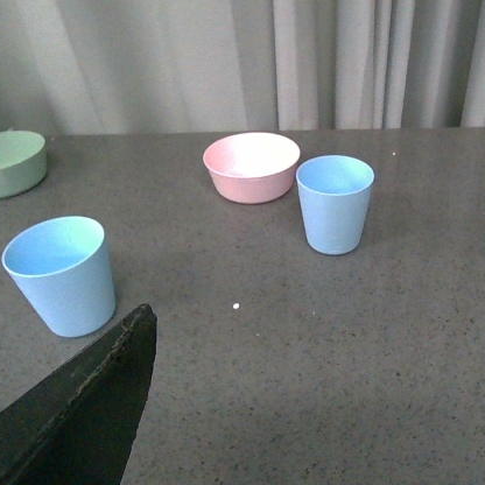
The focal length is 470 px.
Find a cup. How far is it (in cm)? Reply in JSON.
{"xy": [70, 283], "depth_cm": 35.7}
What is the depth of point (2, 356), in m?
0.375
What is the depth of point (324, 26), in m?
0.675
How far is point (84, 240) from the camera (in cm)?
40.4
